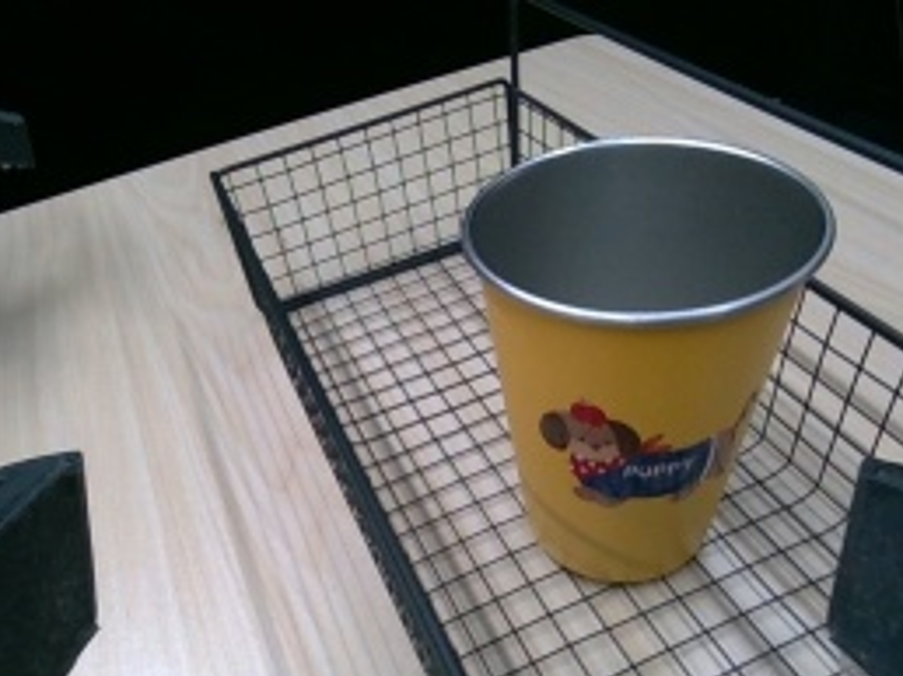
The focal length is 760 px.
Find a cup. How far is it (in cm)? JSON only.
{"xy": [642, 404], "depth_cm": 17.5}
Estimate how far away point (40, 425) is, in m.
0.34
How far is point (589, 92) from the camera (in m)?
0.50
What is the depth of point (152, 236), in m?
0.46
